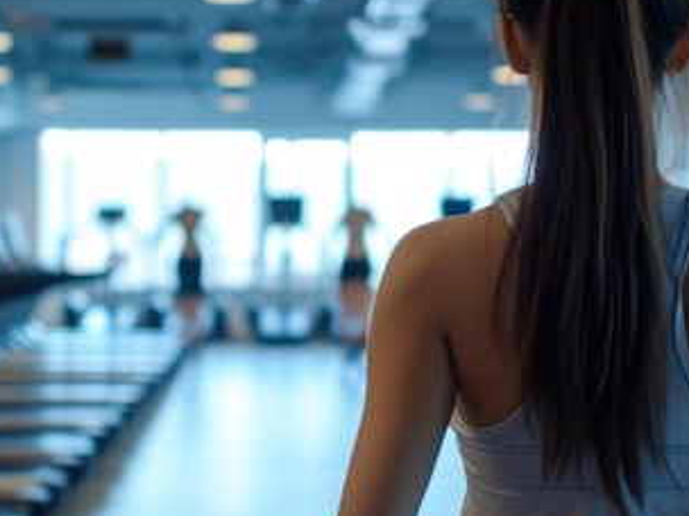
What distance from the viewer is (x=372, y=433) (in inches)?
41.4

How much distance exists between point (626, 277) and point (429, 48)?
50.8ft

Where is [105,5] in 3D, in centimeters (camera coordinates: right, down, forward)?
(-200, -211, 1402)

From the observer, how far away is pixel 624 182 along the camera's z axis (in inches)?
40.7

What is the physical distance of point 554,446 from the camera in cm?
105

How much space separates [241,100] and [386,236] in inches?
95.3

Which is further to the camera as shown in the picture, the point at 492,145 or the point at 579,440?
the point at 492,145

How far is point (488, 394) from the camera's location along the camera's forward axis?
3.47 ft

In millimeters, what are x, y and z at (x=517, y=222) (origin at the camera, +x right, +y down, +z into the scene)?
(106, -22, 1045)

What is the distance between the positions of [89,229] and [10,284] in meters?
9.79

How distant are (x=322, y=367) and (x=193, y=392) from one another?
3.08m

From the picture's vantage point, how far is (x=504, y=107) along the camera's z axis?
1.21 m

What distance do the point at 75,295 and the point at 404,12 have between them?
26.4 feet

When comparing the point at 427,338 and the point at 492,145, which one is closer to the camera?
the point at 427,338

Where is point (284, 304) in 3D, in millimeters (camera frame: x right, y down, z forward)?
(-670, 517, 18810)

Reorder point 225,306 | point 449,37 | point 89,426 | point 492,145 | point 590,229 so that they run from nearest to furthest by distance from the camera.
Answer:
point 590,229, point 492,145, point 89,426, point 449,37, point 225,306

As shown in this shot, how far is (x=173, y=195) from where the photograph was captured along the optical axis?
20021mm

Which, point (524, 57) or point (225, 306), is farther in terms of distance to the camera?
point (225, 306)

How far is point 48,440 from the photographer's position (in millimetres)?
6932

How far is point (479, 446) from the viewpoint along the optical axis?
1076mm

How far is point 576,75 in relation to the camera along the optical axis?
3.44 ft

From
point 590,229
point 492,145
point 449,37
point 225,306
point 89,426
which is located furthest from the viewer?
point 225,306

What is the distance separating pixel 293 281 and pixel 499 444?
62.9 ft
